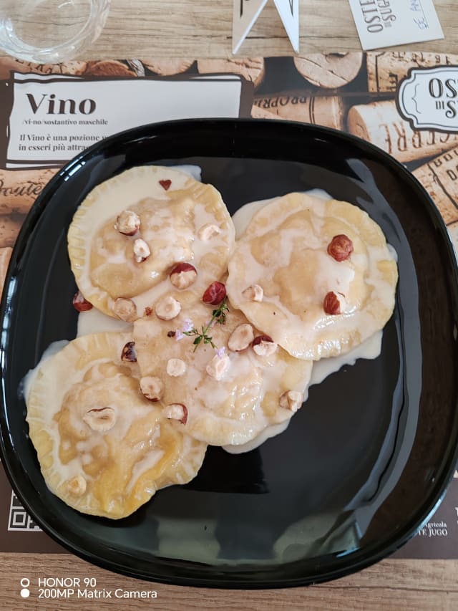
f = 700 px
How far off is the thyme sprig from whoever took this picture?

39.1 centimetres

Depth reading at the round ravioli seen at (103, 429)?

37.6 centimetres

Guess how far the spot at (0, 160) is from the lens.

46.2 centimetres

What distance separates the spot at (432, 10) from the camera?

48.4 centimetres

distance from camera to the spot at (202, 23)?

48.8 centimetres

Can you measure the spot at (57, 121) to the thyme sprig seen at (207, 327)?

18.5 centimetres

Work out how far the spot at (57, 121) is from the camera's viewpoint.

46.7 centimetres

